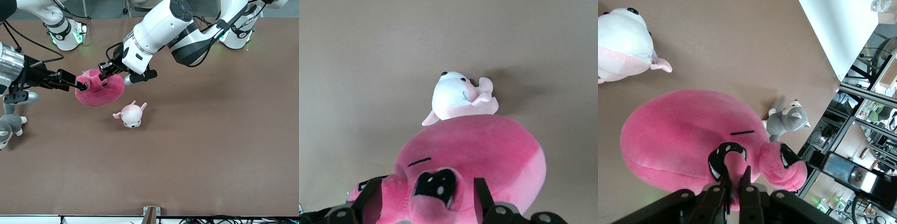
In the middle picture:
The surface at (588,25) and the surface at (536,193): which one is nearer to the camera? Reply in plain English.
Going with the surface at (536,193).

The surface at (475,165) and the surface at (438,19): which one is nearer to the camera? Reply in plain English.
Going with the surface at (475,165).

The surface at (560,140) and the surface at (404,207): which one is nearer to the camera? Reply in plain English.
Going with the surface at (404,207).

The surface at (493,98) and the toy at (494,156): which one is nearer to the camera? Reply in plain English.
Going with the toy at (494,156).

